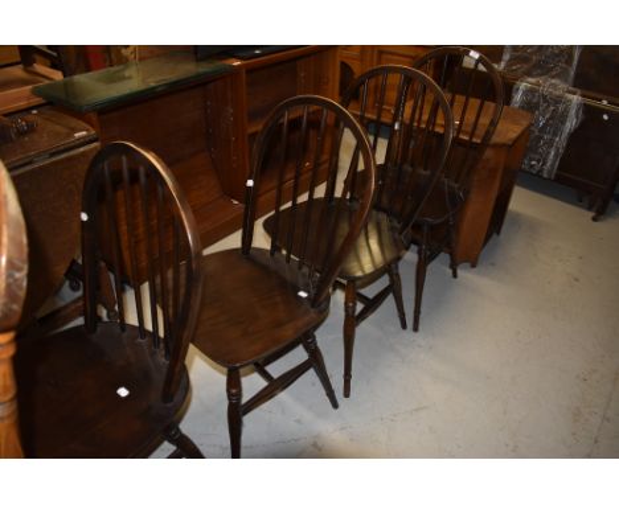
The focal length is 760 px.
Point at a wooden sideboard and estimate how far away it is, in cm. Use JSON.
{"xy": [201, 118], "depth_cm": 270.3}
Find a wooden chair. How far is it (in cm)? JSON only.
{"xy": [278, 275], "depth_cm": 192.6}
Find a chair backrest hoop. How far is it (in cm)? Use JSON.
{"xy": [128, 213], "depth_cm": 167.3}
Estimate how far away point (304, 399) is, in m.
2.131
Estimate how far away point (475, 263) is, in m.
2.624
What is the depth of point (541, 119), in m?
2.854
